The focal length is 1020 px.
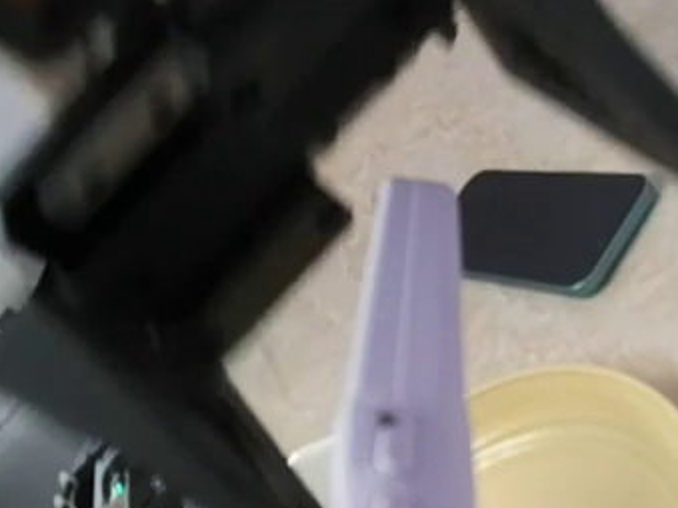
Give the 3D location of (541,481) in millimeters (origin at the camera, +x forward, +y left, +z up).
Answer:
(406, -82, -93)

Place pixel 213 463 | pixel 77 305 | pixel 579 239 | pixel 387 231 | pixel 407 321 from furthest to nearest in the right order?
pixel 579 239 → pixel 77 305 → pixel 213 463 → pixel 387 231 → pixel 407 321

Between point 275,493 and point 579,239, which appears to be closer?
point 275,493

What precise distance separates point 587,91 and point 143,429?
97 mm

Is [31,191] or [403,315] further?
[31,191]

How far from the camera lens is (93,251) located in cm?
20.7

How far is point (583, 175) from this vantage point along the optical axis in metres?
0.511

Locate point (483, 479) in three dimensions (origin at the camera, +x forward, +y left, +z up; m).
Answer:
(0.430, -0.062, -0.097)

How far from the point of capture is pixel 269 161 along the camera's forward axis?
215 mm

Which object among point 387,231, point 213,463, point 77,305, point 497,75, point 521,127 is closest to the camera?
point 387,231

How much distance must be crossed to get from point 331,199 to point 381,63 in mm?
31

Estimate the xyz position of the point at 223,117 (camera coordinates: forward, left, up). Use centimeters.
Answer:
(20.6, 2.4, 2.8)

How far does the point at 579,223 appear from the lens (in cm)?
49.0

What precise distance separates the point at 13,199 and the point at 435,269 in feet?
0.343

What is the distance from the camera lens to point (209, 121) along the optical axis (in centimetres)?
20.7

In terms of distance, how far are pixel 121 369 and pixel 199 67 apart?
0.059 m

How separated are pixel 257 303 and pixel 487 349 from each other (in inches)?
11.20

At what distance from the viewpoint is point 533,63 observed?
0.197m

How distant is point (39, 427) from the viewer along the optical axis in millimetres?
856

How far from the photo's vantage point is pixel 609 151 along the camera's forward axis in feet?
1.725

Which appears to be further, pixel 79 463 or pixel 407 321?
pixel 79 463

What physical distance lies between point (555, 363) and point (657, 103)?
0.993 feet

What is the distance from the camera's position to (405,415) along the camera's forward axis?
3.45 inches
